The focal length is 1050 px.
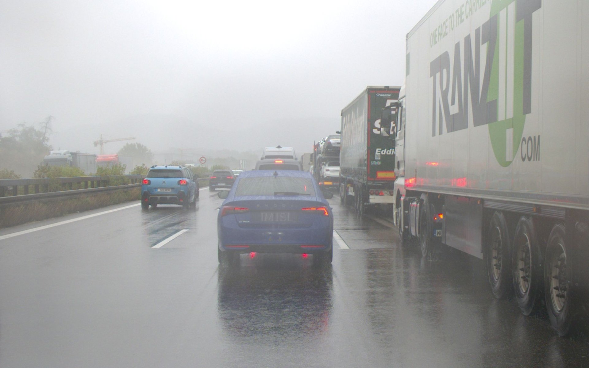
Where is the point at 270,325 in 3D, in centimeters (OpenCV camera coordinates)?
(-31, 205, 1495)

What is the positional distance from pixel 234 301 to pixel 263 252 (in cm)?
81

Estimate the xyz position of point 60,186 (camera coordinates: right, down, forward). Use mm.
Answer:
(-7324, 191, 33245)

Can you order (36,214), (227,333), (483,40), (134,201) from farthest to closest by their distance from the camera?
(134,201)
(36,214)
(227,333)
(483,40)

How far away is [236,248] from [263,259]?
16.5 inches

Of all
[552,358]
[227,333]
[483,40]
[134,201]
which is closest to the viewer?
[552,358]

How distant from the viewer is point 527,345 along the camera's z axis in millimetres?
6106

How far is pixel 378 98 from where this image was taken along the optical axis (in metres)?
30.8

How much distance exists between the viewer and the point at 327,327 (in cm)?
1493

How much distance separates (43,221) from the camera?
29050 mm

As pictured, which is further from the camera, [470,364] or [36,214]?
[36,214]

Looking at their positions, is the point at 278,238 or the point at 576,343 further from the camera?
the point at 278,238

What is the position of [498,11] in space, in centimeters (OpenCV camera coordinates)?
(234, -191, 1195)

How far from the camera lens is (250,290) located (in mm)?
14908

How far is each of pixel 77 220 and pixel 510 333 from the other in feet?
79.9

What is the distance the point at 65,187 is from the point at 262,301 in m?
19.9

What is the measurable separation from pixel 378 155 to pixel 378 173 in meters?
0.54

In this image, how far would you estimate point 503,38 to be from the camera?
11538 mm

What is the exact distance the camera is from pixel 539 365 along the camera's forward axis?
20.8 feet

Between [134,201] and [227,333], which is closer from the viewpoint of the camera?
[227,333]

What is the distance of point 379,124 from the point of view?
3114 centimetres

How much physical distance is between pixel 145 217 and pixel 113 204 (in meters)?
3.44

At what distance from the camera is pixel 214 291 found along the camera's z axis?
48.7 ft
